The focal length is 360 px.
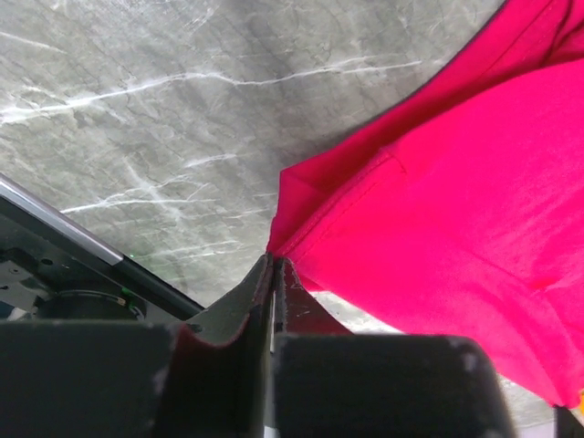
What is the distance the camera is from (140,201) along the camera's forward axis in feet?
0.660

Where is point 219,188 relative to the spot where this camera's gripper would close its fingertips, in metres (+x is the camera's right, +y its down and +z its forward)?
(-0.034, -0.036, 0.052)

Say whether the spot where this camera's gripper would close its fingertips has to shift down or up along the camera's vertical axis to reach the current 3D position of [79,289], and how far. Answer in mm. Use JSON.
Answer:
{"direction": "down", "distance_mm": 26}

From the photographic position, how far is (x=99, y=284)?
0.229 m

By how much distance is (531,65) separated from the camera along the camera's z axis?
169 mm

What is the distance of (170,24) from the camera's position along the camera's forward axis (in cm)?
14.1

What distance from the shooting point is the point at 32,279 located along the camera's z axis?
0.222 meters

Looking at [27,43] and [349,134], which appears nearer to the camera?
[27,43]

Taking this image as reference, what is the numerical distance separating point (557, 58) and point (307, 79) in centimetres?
12.0

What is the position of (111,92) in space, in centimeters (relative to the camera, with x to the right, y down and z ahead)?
(-7.9, -5.7, 15.7)

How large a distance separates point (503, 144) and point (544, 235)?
0.101 metres

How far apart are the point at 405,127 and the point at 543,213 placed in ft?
0.431

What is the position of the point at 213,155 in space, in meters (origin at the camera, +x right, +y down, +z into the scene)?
(-0.040, -0.034, 0.186)

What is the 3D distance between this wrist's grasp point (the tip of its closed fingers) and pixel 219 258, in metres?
0.104

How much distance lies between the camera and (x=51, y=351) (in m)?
0.032

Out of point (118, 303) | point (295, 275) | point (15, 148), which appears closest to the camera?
point (295, 275)

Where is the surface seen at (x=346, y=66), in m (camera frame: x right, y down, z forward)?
(0.025, -0.070, 0.161)

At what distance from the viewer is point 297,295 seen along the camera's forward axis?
0.100 metres

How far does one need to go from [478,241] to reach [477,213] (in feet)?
0.099

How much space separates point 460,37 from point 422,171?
66 mm

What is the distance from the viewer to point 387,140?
188mm

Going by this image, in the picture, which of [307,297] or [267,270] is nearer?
[307,297]

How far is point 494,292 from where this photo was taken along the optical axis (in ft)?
0.960

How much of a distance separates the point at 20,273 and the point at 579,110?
1.084 ft

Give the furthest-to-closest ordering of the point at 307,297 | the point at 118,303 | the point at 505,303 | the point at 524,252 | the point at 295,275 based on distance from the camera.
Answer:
the point at 505,303, the point at 524,252, the point at 118,303, the point at 295,275, the point at 307,297

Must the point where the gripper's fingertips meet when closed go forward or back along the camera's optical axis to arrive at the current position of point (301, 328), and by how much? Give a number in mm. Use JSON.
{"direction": "back", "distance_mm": 72}

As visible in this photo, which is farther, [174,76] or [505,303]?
[505,303]
